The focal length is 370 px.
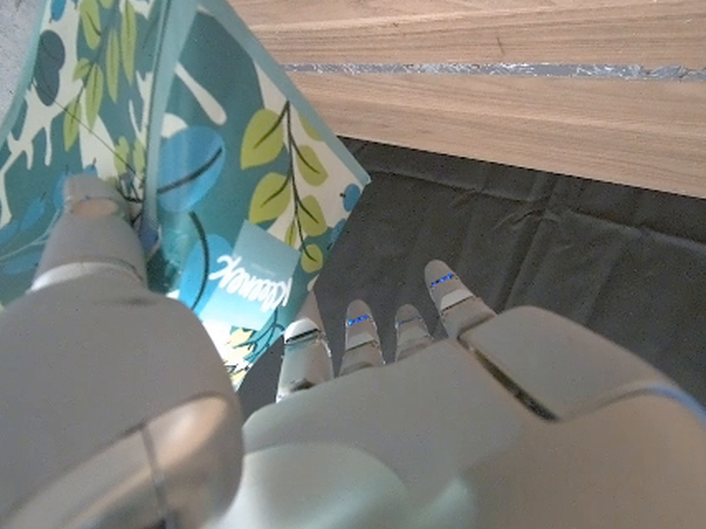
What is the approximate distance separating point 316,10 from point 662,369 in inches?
22.76

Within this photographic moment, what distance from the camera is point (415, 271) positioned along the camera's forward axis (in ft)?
2.245

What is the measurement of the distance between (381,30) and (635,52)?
0.728 feet

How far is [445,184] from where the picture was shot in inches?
26.73

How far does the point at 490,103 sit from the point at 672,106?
0.170 metres

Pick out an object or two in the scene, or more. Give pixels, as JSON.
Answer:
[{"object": "tissue box", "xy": [179, 189]}]

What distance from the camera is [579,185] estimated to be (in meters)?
0.562

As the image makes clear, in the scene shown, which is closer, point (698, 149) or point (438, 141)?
point (698, 149)

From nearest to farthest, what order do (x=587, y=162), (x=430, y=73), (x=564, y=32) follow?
(x=564, y=32), (x=430, y=73), (x=587, y=162)

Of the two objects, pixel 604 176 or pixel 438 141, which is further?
pixel 438 141

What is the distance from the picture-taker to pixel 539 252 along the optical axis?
0.578 m

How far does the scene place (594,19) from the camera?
0.907ft

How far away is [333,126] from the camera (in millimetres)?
775

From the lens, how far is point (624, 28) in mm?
276

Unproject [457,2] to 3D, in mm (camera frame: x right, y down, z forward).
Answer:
(85, -196, 312)

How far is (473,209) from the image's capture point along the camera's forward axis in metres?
0.644

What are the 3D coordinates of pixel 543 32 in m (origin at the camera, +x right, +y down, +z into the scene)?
(0.152, -0.171, 0.307)

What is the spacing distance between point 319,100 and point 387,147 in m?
0.169
